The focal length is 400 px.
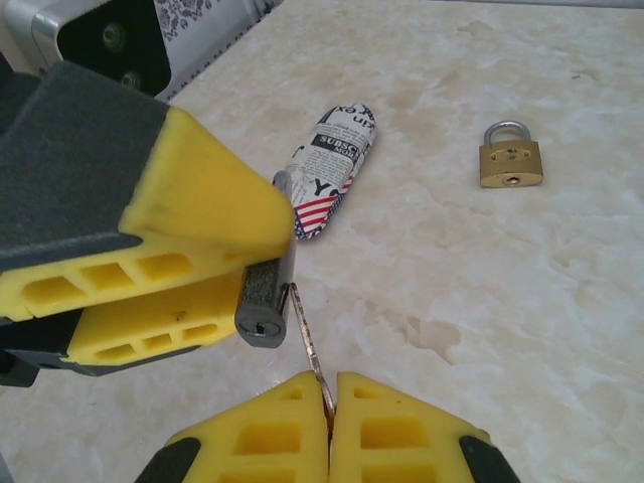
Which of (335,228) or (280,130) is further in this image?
(280,130)

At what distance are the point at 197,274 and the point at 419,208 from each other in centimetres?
28.5

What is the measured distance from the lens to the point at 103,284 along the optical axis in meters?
0.085

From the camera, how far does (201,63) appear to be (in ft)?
2.308

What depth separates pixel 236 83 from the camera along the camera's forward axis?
1.871ft

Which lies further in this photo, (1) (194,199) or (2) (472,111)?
(2) (472,111)

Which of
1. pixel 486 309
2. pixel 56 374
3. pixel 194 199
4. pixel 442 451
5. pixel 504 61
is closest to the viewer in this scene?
pixel 442 451

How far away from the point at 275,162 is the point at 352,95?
12.7cm

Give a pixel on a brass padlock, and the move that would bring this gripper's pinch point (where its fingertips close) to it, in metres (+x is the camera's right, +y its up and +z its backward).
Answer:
(510, 161), offset (0.157, 0.106, -0.236)

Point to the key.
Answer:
[307,337]

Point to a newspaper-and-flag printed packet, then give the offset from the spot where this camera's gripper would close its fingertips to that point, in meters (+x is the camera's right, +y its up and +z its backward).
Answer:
[332,166], offset (0.009, 0.108, -0.273)

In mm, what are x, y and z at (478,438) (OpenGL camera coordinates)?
(25, -31, -64)

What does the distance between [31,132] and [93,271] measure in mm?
31

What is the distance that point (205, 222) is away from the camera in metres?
0.083

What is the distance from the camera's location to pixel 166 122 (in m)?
0.088

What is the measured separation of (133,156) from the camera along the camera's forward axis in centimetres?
8.2

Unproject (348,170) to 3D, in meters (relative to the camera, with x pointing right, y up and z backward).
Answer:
(0.025, 0.070, -0.371)

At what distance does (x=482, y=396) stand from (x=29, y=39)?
0.283 m

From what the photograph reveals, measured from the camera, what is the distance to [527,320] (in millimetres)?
270

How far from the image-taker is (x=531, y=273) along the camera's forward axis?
28.8 cm
